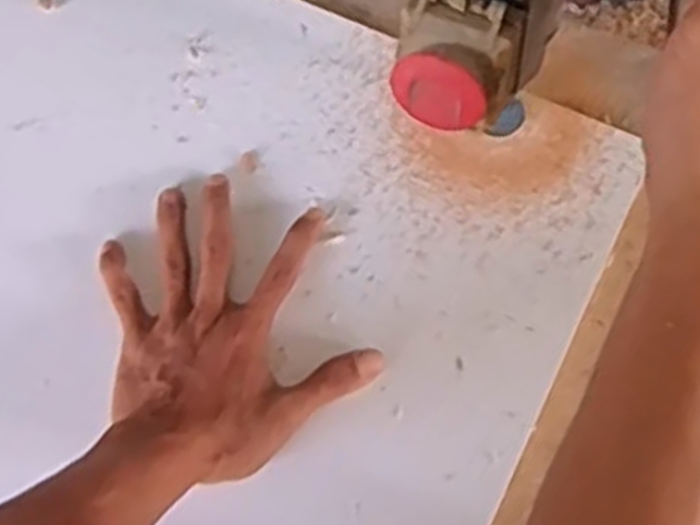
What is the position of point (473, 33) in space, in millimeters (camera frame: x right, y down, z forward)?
(49, -91, 396)

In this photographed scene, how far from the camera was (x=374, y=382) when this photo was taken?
0.606 metres

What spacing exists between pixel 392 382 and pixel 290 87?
0.699 ft

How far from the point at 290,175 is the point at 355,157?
0.043m

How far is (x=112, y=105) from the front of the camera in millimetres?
684

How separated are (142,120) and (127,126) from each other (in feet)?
0.034

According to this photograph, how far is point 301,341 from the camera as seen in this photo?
620 millimetres

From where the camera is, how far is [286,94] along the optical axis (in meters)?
0.677

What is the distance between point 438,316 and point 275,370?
0.104 metres

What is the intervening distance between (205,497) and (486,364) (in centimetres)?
17.9

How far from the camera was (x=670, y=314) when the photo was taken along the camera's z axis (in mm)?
363

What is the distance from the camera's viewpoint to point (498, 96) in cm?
41.2

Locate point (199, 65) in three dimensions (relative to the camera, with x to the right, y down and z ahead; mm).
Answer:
(-101, -134, 688)

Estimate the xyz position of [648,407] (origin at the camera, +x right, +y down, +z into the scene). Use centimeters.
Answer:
(10.7, 5.1, 35.8)

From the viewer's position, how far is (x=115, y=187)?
667 millimetres

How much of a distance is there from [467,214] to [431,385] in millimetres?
112

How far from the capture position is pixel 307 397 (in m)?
0.586

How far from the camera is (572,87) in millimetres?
665
